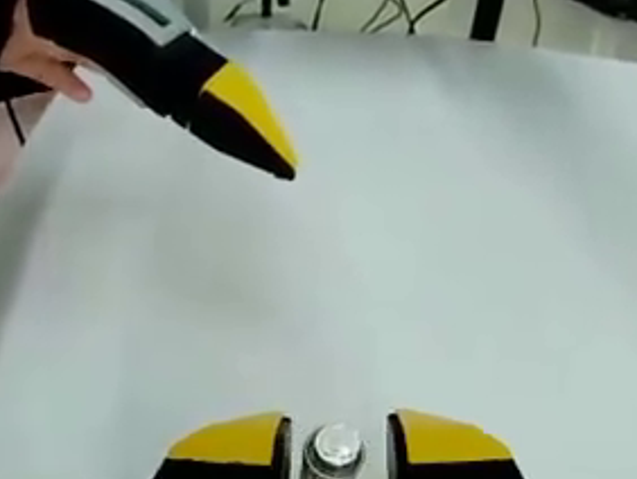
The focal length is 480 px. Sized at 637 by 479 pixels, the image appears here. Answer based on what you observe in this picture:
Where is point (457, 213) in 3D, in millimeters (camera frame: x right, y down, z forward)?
(80, -14, 266)

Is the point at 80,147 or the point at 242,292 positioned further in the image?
the point at 80,147

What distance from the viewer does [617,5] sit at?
3684 mm

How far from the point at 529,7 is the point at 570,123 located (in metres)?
3.81

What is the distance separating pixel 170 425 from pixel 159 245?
98mm

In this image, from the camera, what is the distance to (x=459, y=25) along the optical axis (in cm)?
254.5

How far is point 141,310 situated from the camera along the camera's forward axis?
0.665 feet

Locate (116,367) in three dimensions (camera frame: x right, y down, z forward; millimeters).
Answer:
(-83, 54, 181)

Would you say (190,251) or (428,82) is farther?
(428,82)

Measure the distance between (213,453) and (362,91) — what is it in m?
0.33

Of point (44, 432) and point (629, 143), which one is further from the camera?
point (629, 143)

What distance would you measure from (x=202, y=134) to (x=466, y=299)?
0.14 meters

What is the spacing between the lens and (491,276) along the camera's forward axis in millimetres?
232

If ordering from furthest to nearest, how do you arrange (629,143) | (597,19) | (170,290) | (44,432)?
(597,19) → (629,143) → (170,290) → (44,432)

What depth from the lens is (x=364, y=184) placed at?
27.9 centimetres

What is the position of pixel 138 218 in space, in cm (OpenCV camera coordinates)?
(-9.6, -1.1, 24.4)

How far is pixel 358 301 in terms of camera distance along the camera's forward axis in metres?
0.22

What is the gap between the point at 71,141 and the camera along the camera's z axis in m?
0.29

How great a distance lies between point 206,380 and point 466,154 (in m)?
0.23

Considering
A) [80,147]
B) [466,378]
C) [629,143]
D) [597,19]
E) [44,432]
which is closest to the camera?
[44,432]

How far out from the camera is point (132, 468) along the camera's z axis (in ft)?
0.49

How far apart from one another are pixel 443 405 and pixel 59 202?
0.751 ft

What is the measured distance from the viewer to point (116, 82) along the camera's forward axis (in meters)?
0.18
